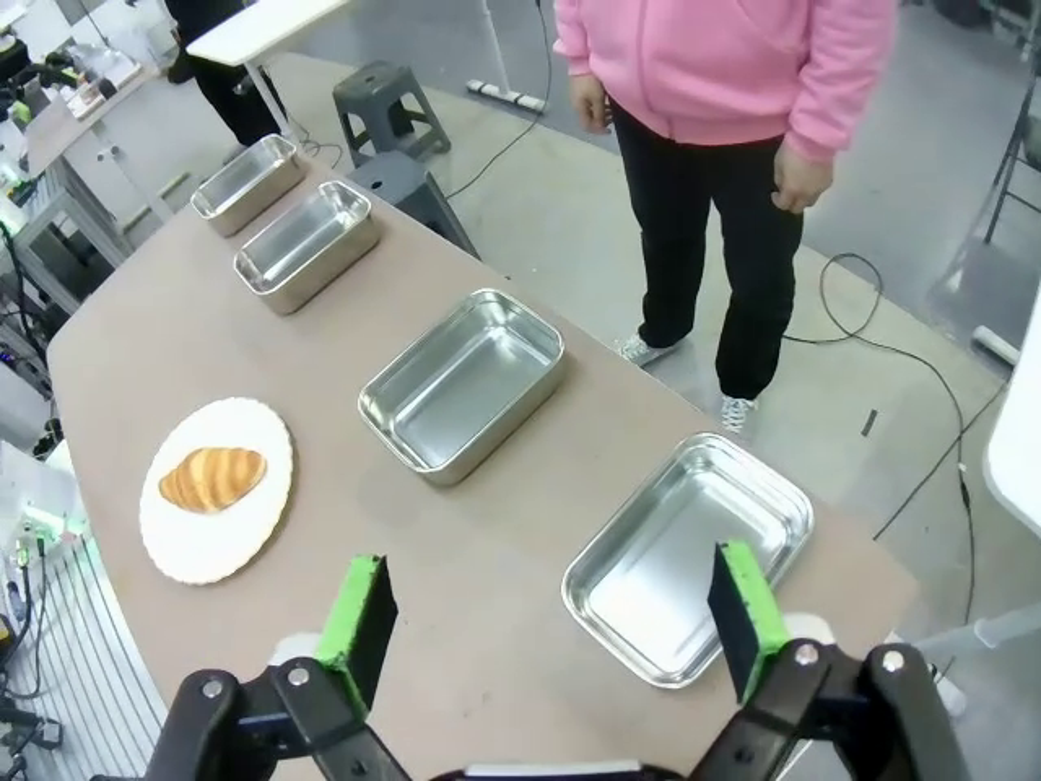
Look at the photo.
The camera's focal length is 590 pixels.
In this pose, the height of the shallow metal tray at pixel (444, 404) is 0.055 m.
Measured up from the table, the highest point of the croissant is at 0.044 m.
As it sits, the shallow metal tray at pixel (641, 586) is 0.046 m tall.
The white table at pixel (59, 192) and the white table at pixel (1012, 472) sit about 2.475 m from each other.
